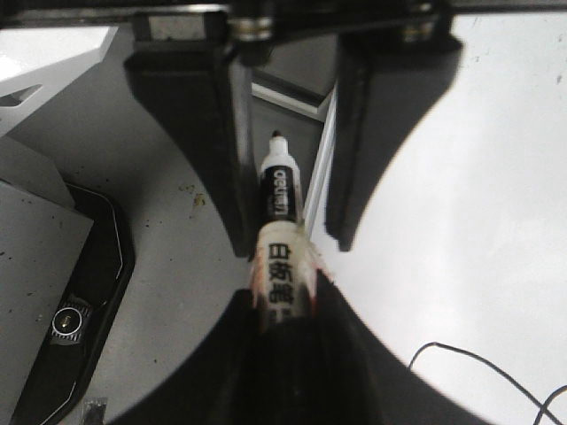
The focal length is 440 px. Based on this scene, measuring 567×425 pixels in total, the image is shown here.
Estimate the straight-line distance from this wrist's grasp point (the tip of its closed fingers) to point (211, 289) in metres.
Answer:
1.042

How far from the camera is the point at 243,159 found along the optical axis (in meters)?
0.124

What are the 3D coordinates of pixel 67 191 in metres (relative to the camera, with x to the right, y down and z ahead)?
(-0.434, -0.022, 0.896)

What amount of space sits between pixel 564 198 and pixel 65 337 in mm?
860

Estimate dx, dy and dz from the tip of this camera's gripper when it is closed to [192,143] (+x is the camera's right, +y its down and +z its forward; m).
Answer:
(-0.027, -0.048, 0.001)

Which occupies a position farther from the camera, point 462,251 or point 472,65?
point 472,65

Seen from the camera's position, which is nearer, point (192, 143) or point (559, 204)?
point (192, 143)

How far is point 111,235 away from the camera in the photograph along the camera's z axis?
99.9 cm

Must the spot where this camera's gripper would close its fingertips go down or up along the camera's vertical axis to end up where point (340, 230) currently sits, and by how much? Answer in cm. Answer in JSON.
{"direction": "up", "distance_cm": 2.3}

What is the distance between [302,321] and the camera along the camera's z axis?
0.094 m

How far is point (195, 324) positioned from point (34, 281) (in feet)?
1.491

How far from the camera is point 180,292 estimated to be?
1099mm

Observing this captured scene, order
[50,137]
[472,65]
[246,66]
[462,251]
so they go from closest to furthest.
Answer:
[246,66] → [462,251] → [472,65] → [50,137]

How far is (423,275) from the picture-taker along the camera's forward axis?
35.7 centimetres

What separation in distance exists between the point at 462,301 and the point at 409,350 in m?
0.055

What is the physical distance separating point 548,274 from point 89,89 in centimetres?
114.4

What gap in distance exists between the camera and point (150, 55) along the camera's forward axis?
102 mm

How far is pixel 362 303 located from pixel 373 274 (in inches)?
1.05

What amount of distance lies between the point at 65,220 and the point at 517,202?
70.3cm

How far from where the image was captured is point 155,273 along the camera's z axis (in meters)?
1.092

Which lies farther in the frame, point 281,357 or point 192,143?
point 192,143

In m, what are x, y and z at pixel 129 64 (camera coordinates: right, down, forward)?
(-0.035, -0.032, 0.102)

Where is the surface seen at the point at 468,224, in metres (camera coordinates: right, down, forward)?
(0.149, 0.018, 0.349)

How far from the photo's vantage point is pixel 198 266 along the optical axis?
112.8cm

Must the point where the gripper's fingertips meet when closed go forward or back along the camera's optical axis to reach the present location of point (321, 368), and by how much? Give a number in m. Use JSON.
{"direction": "back", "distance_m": 0.039}

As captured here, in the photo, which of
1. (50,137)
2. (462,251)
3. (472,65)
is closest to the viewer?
(462,251)

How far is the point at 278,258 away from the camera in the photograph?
0.414ft
